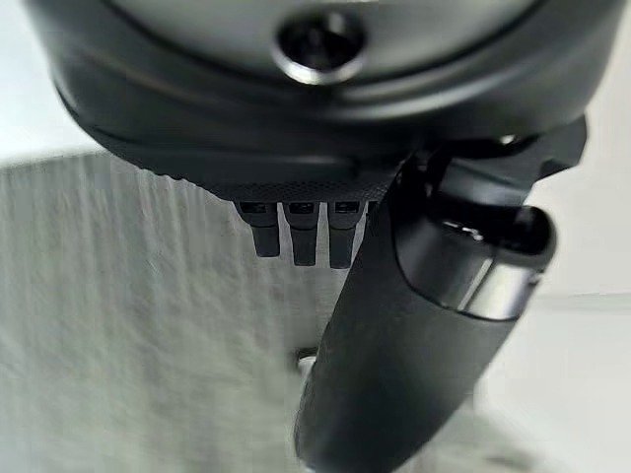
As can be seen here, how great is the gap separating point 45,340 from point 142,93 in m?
0.725

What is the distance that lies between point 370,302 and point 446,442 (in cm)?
69.5

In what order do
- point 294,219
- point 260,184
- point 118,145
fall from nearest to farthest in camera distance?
point 118,145
point 260,184
point 294,219

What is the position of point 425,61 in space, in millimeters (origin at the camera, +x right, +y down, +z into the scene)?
(14, -28, 45)

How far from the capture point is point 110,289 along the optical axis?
560 mm

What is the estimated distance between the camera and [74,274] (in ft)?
1.824

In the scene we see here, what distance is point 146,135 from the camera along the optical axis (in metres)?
0.057

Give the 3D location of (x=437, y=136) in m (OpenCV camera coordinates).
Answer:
(0.019, -0.020, 0.053)

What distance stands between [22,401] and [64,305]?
7.48 inches

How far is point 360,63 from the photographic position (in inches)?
1.81

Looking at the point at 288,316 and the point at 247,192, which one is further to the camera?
the point at 288,316

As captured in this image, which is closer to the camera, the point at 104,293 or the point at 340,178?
the point at 340,178

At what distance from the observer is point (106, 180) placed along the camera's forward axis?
0.570 meters

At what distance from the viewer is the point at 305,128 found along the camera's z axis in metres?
0.052

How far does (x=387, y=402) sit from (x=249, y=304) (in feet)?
1.781

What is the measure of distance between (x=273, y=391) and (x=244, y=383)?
2.30 inches

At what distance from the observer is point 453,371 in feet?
0.199

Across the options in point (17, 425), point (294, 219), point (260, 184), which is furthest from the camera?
point (17, 425)

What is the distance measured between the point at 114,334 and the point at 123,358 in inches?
1.85

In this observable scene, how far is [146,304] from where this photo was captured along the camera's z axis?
1.851 ft

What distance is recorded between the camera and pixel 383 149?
0.183 feet

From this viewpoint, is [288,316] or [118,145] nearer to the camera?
[118,145]

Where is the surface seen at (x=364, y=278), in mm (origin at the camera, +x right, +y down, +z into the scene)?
(8, 7, 67)
